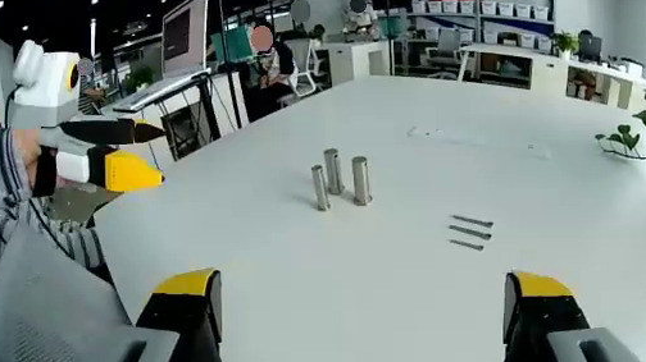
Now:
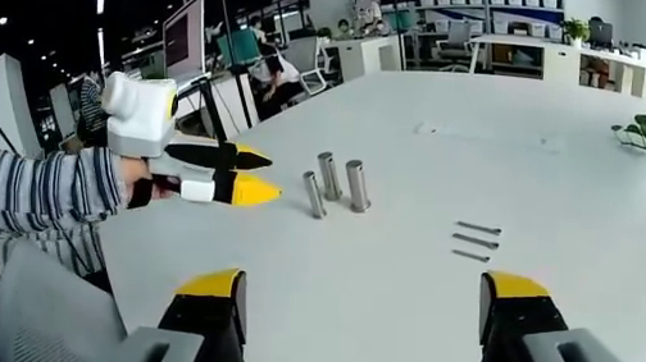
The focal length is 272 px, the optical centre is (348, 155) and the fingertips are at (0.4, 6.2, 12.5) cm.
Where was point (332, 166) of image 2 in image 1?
[337, 162]
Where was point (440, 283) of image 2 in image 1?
[439, 268]
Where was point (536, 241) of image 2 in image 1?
[528, 235]
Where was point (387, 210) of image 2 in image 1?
[388, 204]
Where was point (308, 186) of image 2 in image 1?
[315, 179]
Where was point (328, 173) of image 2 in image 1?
[333, 168]
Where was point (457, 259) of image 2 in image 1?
[453, 248]
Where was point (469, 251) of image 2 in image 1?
[464, 240]
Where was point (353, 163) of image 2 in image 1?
[358, 159]
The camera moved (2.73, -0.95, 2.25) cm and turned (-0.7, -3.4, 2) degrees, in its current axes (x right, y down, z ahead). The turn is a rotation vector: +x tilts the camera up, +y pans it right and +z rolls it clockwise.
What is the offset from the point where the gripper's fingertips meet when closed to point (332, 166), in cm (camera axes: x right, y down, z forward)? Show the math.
Same point in image 1: (337, 162)
Lens distortion: small
Corrected for the turn = (337, 162) rotated by (0.7, 3.4, -2) degrees = (353, 159)
Parallax in x = 353 − 332 = 21 px
Pixels from centre = 353 − 348 = 5 px
Depth = (focal length × move right − pixels from centre × move ahead) ÷ parallax = (272 × 2.73 − 5 × 2.25) ÷ 21 = (742.56 − 11.25) ÷ 21 = 731.31 ÷ 21 = 34.8 cm
Right of the camera = (x − centre x) × depth ÷ focal length = (332 − 348) × 34.8 ÷ 272 = -2.0 cm
Down from the camera = (y − centre y) × depth ÷ focal length = (166 − 155) × 34.8 ÷ 272 = 1.4 cm
Offset = (right, down, depth) − fingertips = (-2.0, 1.4, 34.8) − (0.4, 6.2, 12.5) = (-2.4, -4.8, 22.3) cm
Is that point where the fingertips would close? no
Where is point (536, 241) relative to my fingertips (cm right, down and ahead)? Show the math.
Same point in image 1: (528, 235)
Lens distortion: too large to triangulate
Depth ≈ 23.2 cm
Right of the camera ≈ 20.3 cm
Down from the camera ≈ 9.2 cm
Offset = (right, down, depth) − fingertips = (20.3, 9.2, 23.2) − (0.4, 6.2, 12.5) = (19.9, 3.0, 10.7) cm
Is that point where the fingertips would close? no
